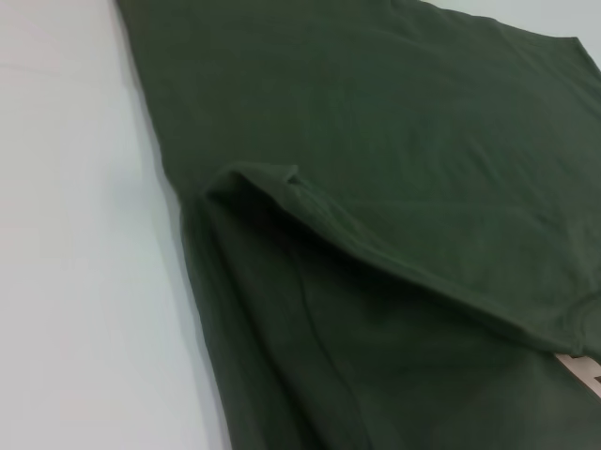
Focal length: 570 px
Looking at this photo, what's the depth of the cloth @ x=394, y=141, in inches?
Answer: 14.4 inches.
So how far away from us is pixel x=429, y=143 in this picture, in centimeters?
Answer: 37.9 centimeters.
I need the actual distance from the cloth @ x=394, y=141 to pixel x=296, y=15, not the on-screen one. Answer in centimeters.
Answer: 12.7 centimeters.
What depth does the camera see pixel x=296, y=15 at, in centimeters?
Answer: 41.5 centimeters.
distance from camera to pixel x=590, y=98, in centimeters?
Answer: 54.1 centimeters.
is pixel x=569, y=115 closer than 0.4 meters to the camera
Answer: No.
